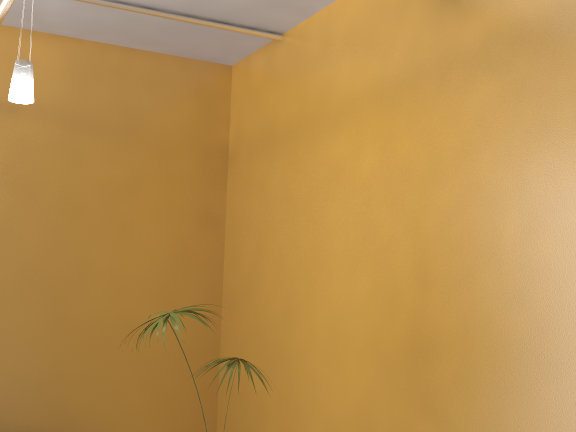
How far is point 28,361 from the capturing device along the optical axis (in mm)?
7754

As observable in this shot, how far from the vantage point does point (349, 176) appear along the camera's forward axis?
22.4ft

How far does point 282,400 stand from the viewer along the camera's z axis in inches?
293

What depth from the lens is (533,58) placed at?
5.19 meters

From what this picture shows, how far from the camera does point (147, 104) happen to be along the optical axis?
8.56 metres

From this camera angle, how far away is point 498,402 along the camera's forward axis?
5.17 metres

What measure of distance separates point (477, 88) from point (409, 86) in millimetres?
732

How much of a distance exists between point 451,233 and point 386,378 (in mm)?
1163

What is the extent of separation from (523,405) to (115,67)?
203 inches

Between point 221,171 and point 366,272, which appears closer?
point 366,272

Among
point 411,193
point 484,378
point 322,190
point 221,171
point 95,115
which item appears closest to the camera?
point 484,378

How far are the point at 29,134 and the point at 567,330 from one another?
5164mm

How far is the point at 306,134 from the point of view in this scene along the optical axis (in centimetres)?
751

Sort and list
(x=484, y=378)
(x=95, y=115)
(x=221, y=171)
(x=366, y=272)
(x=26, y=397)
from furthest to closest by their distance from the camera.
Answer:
(x=221, y=171), (x=95, y=115), (x=26, y=397), (x=366, y=272), (x=484, y=378)

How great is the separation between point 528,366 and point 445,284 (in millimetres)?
868

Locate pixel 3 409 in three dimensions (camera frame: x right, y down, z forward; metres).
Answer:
(-2.49, 1.70, 7.60)

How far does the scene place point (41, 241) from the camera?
7920mm

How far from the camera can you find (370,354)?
6356mm

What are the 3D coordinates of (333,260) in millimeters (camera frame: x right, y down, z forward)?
(348, 345, 6924)

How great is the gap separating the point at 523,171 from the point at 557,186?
0.28 metres

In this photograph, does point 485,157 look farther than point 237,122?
No

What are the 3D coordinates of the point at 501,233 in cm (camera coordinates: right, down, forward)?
(124, 10, 529)

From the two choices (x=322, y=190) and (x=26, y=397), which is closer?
(x=322, y=190)
